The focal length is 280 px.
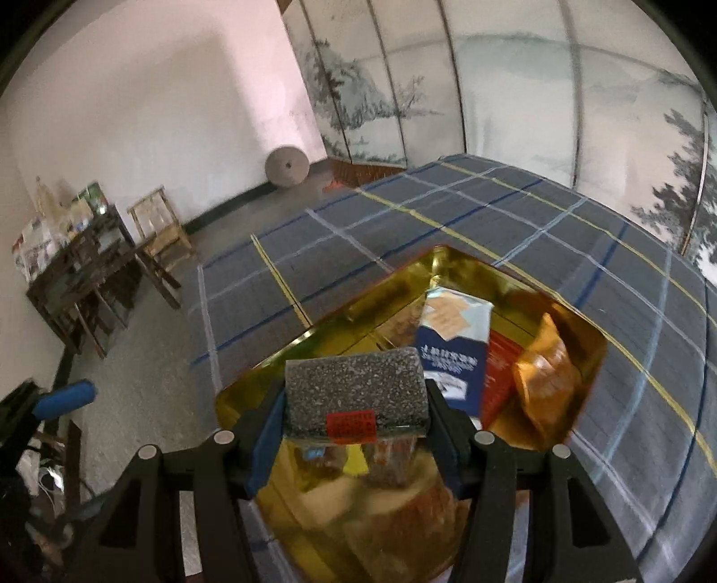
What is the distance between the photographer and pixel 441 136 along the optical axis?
1052 millimetres

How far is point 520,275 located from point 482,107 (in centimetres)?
97.0

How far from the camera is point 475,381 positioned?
0.156 meters

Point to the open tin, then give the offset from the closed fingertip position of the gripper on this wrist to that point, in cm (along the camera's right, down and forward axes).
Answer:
(358, 309), offset (0.3, -3.7, 8.5)

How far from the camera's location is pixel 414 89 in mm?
988

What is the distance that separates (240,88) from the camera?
1894mm

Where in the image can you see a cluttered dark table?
[75,268]

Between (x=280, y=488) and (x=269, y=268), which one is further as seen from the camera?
(x=269, y=268)

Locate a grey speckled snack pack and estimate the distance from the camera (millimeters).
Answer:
(353, 390), 102 millimeters

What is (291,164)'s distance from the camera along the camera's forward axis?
98.75 inches

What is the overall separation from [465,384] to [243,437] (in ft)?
0.427

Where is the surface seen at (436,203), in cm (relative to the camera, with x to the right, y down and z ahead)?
(13.3, -17.0, 40.2)

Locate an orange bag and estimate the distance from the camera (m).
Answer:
(549, 381), 0.140 m

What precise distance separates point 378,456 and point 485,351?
0.098 m

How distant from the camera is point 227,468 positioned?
6.2 cm

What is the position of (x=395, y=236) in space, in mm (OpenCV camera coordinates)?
(56, -97, 352)

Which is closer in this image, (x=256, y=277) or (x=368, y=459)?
(x=368, y=459)

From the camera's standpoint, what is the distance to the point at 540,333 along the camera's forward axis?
160 mm

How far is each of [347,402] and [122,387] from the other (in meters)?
1.789

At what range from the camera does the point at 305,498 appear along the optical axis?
6.09 inches

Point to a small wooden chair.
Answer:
[159,233]

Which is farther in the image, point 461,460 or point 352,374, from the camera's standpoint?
point 352,374
